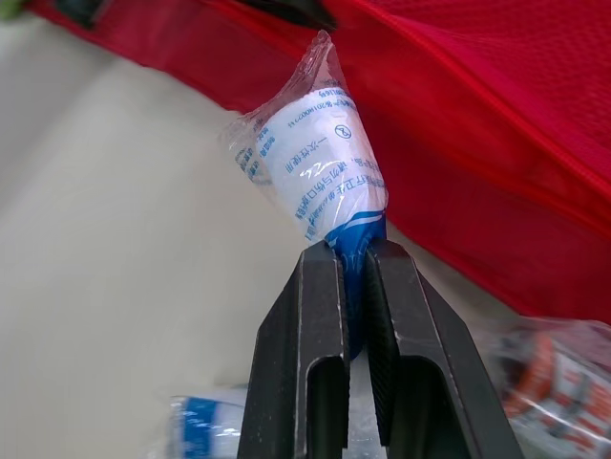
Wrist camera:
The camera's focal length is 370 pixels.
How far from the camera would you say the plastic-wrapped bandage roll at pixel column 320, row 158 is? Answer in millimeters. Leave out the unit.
94
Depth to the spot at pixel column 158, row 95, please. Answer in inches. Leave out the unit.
7.0
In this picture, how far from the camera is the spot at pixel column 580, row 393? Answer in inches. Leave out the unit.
3.9
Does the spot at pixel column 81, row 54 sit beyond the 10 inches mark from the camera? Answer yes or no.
No
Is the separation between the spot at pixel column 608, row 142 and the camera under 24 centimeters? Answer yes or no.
Yes
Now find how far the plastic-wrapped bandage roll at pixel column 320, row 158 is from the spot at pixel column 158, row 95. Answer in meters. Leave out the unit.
0.121
